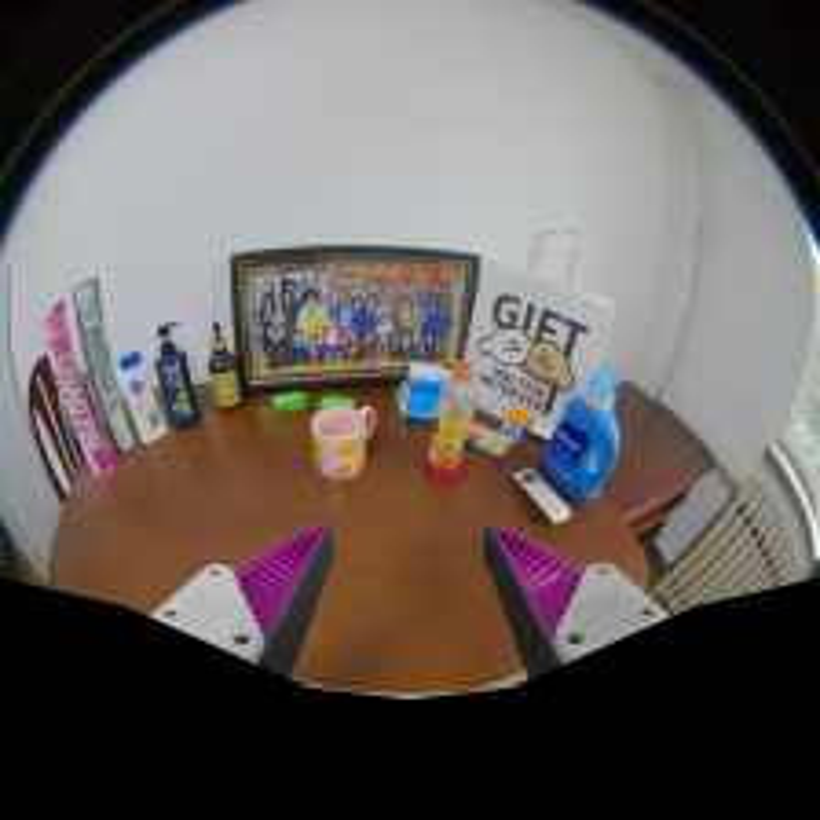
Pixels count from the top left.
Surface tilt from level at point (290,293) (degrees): 80
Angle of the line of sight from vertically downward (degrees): 57
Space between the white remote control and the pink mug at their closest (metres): 0.274
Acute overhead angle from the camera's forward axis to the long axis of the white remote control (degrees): 26
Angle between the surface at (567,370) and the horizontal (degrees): 88
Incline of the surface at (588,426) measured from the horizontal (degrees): 82
